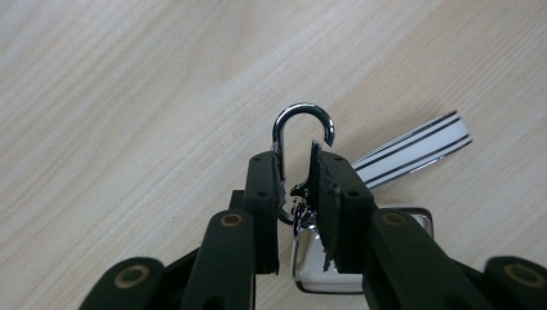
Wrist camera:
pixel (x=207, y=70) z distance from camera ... 154 millimetres
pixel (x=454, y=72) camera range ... 148 millimetres
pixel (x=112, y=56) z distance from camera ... 157 millimetres
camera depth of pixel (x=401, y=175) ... 140 millimetres
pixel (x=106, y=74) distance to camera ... 157 millimetres
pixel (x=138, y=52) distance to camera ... 156 millimetres
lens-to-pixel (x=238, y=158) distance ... 151 millimetres
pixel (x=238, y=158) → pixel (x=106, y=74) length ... 89 millimetres
